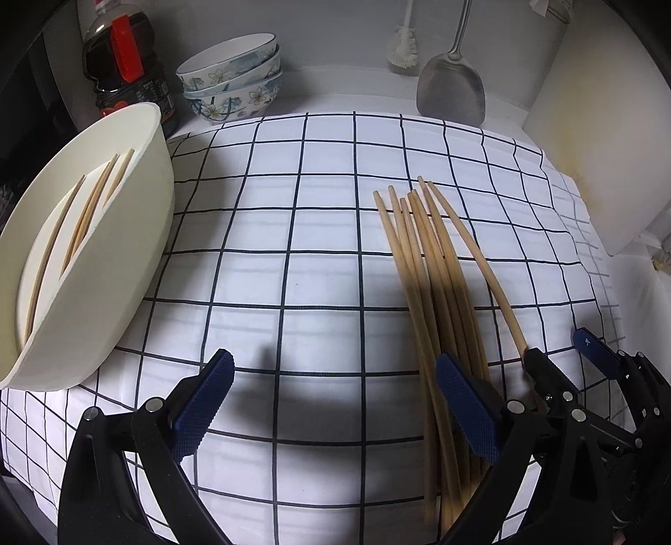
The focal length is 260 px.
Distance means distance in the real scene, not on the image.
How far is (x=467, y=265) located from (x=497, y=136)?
182mm

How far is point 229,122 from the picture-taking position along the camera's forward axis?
0.228 metres

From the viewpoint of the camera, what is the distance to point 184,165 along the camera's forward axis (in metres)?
0.204

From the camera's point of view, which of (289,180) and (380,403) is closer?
(380,403)

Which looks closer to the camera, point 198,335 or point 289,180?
point 198,335

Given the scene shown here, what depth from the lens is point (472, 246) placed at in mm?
175

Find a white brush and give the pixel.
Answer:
[405,46]

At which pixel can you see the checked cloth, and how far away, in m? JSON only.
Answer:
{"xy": [294, 235], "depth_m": 0.174}

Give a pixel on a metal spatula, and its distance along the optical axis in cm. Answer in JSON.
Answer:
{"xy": [453, 88], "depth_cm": 20.7}

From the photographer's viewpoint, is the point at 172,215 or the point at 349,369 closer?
the point at 349,369

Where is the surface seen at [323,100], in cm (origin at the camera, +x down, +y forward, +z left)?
(-23.8, 28.1, 1.6)

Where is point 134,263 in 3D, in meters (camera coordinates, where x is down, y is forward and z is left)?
(-0.010, 0.118, 0.120)

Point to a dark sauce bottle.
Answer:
(126,71)

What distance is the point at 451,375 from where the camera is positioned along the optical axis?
9.4 cm

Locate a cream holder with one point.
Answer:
(109,268)

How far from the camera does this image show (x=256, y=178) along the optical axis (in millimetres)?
199

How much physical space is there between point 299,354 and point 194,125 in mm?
324

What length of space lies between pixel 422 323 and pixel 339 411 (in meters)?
0.071

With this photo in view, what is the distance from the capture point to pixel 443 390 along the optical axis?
0.099 m

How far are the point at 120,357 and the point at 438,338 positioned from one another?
0.213 metres

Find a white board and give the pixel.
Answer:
[596,138]

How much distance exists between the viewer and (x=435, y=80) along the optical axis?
0.205 meters

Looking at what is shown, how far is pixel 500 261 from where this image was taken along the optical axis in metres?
0.170
